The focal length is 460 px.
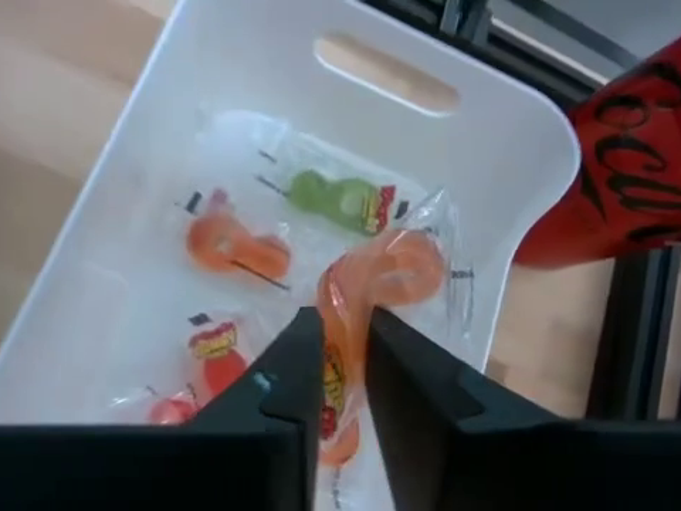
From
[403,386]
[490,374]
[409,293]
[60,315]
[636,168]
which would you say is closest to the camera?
[403,386]

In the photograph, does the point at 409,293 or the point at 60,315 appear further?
the point at 60,315

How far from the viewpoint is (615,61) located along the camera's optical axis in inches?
10.64

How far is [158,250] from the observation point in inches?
7.36

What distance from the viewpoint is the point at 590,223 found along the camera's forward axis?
0.583 feet

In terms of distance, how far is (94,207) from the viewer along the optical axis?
12.4cm

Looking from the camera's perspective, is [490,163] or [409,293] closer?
[409,293]

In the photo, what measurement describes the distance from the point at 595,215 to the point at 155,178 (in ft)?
0.574

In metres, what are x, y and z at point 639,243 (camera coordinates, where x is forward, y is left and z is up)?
(0.177, -0.109, 0.004)

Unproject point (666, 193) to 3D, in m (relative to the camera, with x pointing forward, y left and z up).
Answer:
(0.153, -0.103, 0.020)

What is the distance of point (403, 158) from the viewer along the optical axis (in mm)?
203

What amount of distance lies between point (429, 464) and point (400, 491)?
16mm

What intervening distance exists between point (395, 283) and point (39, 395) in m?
0.144

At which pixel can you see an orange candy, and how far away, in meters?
(371, 290), 0.114 meters

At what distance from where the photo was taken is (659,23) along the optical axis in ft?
0.949

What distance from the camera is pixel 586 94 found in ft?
0.841

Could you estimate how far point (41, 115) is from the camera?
188 millimetres

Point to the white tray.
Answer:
[153,185]
